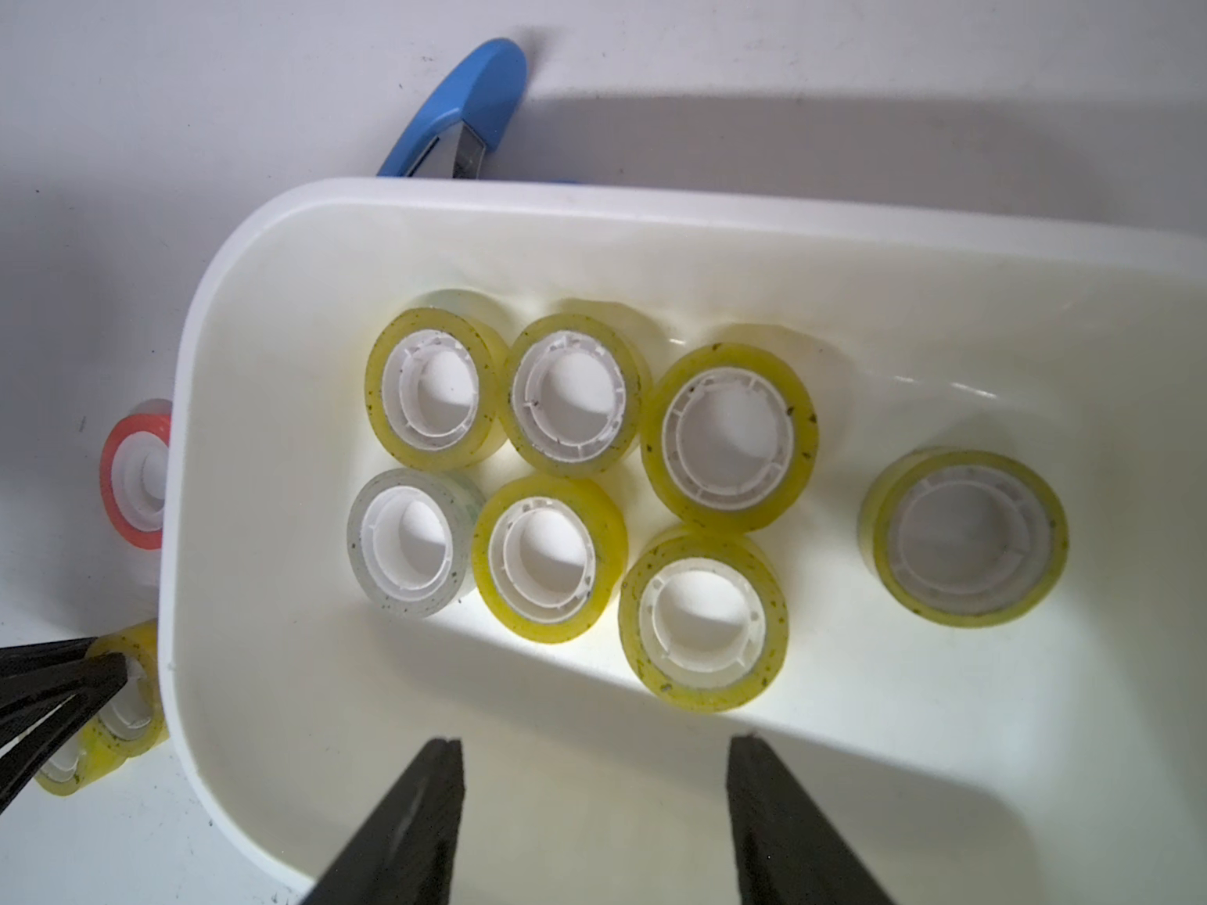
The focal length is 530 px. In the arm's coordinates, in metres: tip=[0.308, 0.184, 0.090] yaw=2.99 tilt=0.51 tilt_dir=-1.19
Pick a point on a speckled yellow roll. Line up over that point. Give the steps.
Speckled yellow roll: at (544, 591)
Spot straight below the gripper: (649, 641)
Error right in the image ≈ -0.037 m
Error up in the image ≈ 0.009 m
Image right, in the arm's axes = (cos(yaw), sin(yaw)) = (cos(2.99), sin(2.99)) = (-0.989, 0.151)
Image up, in the arm's axes = (-sin(yaw), cos(yaw)) = (-0.151, -0.989)
Move = error right · image right + error up · image up = -0.037 · (-0.989, 0.151) + 0.009 · (-0.151, -0.989) = (0.035, -0.014) m
New position = tip + move = (0.308, 0.184) + (0.035, -0.014) = (0.343, 0.170) m
Distance to move = √(0.035² + (-0.014)²) = 0.038 m
Lined up already (within 0.02 m)? 0.038 ≥ 0.02, so no
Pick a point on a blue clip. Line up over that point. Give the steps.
Blue clip: at (481, 92)
Spot straight below the gripper: (649, 641)
Error right in the image ≈ -0.053 m
Error up in the image ≈ 0.155 m
Image right, in the arm's axes = (cos(yaw), sin(yaw)) = (cos(2.99), sin(2.99)) = (-0.989, 0.151)
Image up, in the arm's axes = (-sin(yaw), cos(yaw)) = (-0.151, -0.989)
Move = error right · image right + error up · image up = -0.053 · (-0.989, 0.151) + 0.155 · (-0.151, -0.989) = (0.029, -0.161) m
New position = tip + move = (0.308, 0.184) + (0.029, -0.161) = (0.337, 0.023) m
Distance to move = √(0.029² + (-0.161)²) = 0.164 m
Lined up already (within 0.02 m)? 0.164 ≥ 0.02, so no
